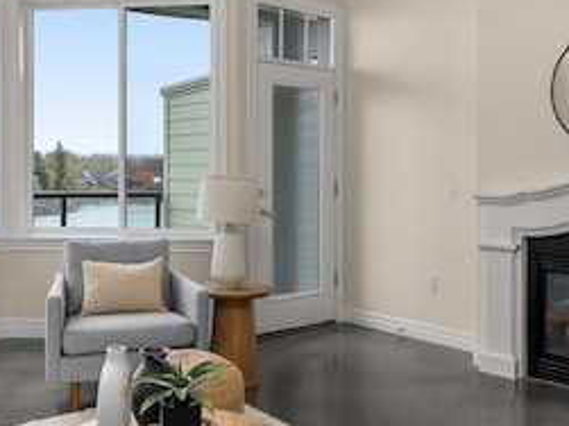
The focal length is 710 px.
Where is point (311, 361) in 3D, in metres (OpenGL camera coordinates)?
(0.16, -0.93, -4.59)

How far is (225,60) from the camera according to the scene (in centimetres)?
492

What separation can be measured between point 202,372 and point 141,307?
5.93 ft

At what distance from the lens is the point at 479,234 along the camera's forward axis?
4.48 meters

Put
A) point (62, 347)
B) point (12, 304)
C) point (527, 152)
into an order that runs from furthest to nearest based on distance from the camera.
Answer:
point (12, 304) > point (527, 152) > point (62, 347)

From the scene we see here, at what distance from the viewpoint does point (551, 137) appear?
417 centimetres

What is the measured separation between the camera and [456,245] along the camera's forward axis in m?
4.97

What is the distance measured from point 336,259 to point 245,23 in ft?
6.48

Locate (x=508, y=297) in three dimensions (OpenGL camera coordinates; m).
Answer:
(1.31, -0.49, -4.33)

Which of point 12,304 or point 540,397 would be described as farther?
point 12,304

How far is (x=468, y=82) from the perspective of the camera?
486 centimetres

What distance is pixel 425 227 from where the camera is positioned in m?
5.17

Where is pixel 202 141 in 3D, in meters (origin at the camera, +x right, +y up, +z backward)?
(-0.60, 0.53, -5.07)

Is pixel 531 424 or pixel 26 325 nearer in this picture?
pixel 531 424

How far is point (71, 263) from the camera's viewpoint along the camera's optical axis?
13.0ft

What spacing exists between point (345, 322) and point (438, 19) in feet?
7.91

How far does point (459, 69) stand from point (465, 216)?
1009 mm

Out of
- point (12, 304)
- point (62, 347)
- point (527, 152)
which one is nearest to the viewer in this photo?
point (62, 347)

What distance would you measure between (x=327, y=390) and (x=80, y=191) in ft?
7.71

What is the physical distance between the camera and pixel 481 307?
14.6 ft

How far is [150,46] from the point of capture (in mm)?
5057

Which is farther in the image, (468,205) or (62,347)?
(468,205)

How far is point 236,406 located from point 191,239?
2209 millimetres
